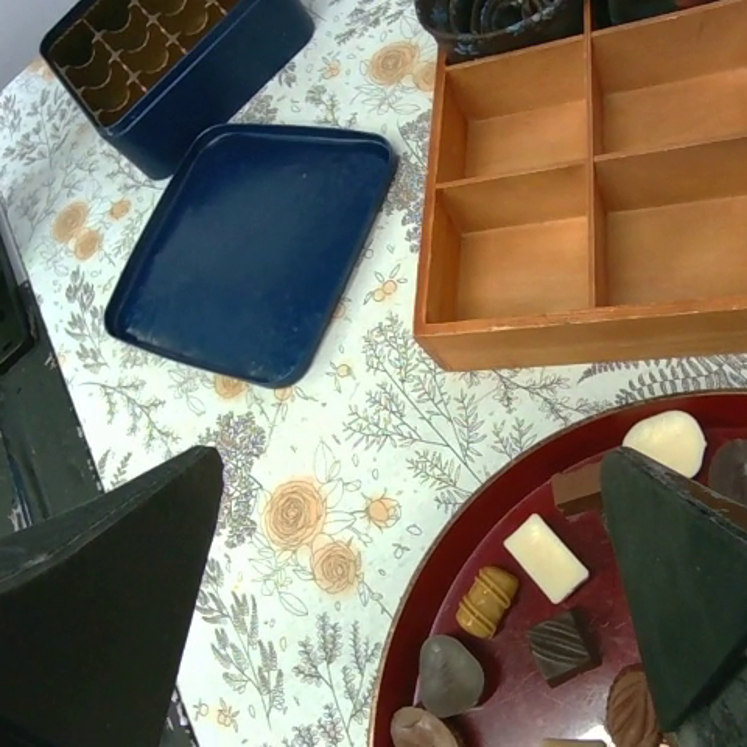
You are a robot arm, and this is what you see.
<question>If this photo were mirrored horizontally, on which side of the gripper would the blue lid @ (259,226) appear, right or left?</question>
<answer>right</answer>
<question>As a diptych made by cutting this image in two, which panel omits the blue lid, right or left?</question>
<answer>right</answer>
